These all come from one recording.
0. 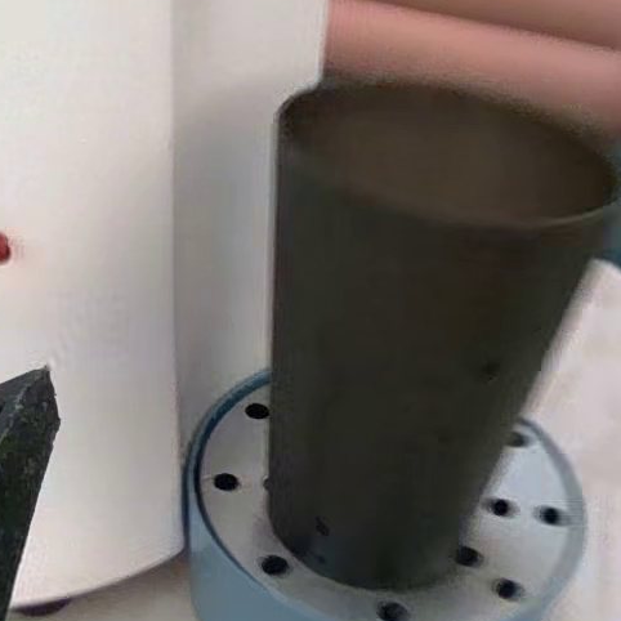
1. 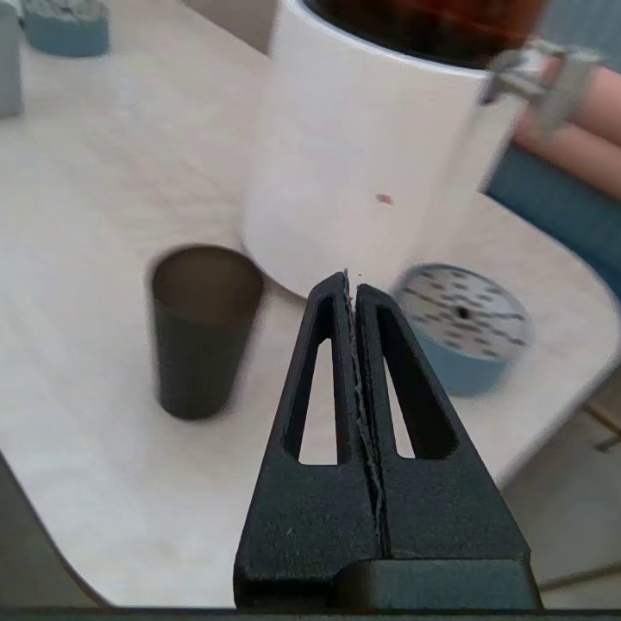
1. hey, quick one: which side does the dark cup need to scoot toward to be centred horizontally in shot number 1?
right
